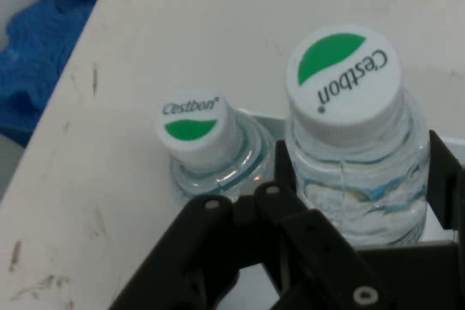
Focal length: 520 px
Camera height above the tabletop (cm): 38.2
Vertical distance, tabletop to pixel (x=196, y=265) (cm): 26.2
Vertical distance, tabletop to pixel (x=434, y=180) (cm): 21.4
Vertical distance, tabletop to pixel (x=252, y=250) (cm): 23.8
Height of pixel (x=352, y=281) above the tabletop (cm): 28.0
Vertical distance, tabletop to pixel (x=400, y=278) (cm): 26.6
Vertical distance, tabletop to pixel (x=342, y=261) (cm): 27.5
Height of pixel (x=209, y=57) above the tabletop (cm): 0.0
